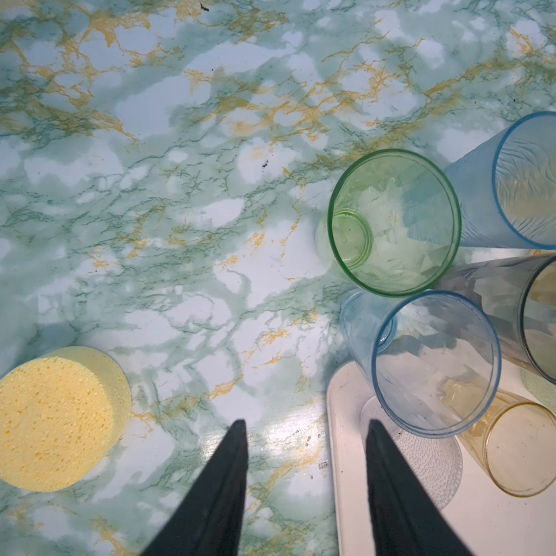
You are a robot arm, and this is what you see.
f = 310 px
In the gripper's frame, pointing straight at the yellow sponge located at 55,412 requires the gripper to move down.
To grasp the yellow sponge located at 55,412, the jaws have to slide left.
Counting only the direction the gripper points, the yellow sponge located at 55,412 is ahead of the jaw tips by 11.7 centimetres.
